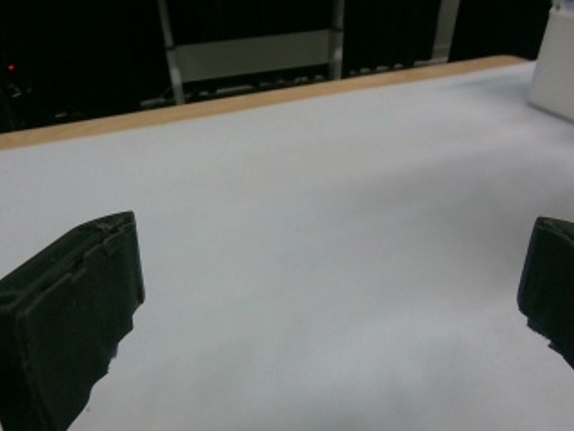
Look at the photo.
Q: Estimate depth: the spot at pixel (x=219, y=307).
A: 8.3 inches
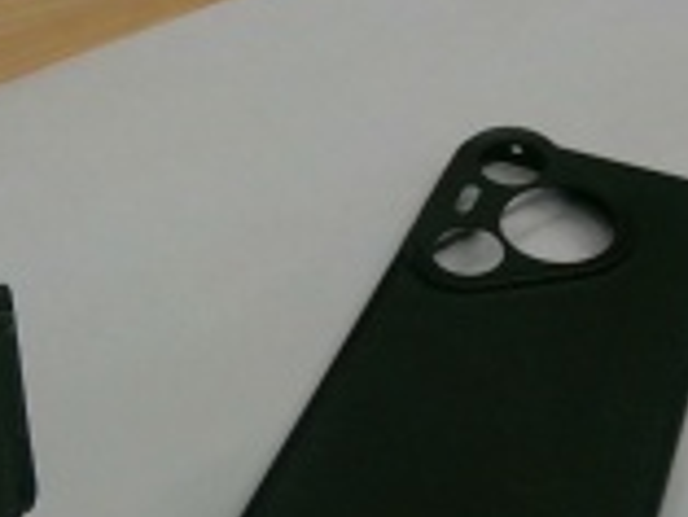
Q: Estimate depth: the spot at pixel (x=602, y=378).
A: 8.1 inches
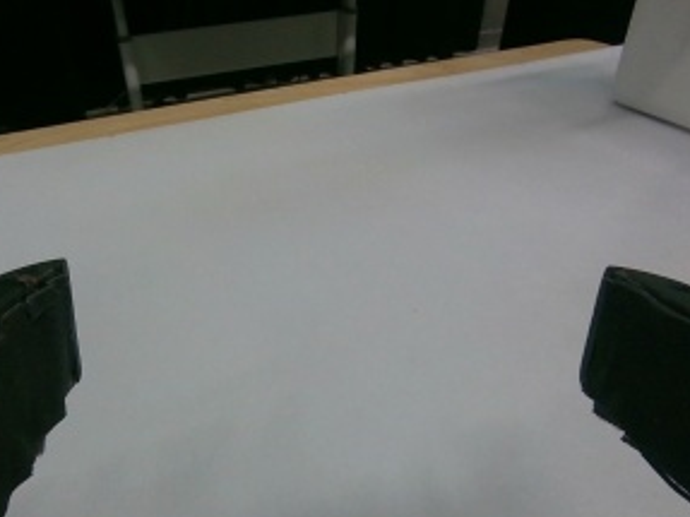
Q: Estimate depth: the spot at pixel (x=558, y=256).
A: 10.9 inches
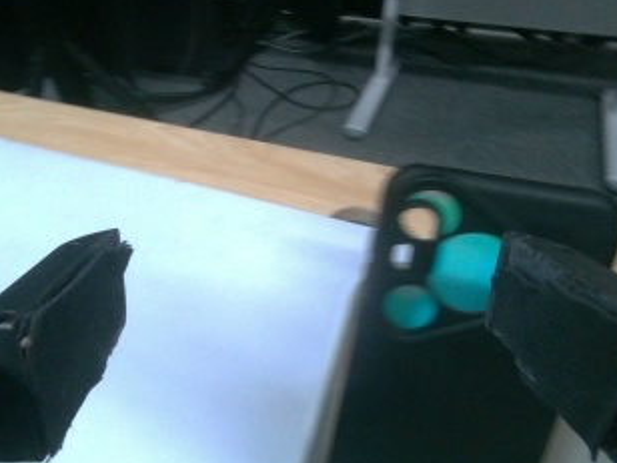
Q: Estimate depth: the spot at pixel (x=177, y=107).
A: 63.0 inches
